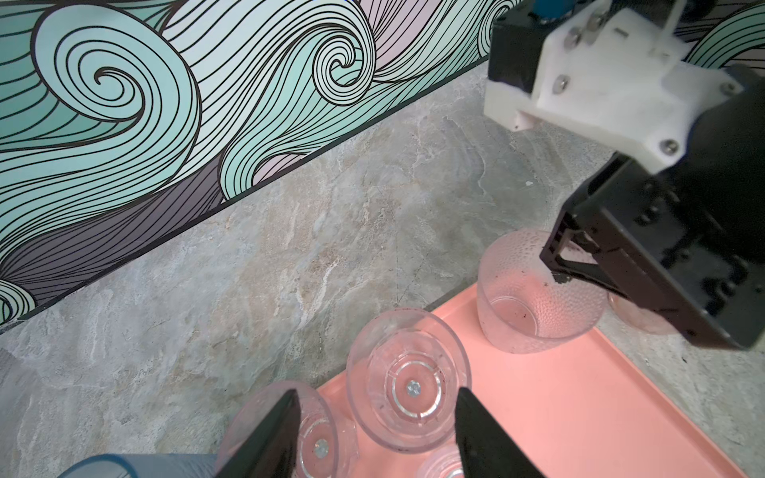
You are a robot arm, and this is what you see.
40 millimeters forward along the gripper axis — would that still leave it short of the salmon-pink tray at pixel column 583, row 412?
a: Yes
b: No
a: Yes
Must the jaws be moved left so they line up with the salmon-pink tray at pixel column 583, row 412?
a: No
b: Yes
a: No
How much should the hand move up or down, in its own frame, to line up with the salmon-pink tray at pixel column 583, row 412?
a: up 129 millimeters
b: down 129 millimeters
b: down 129 millimeters
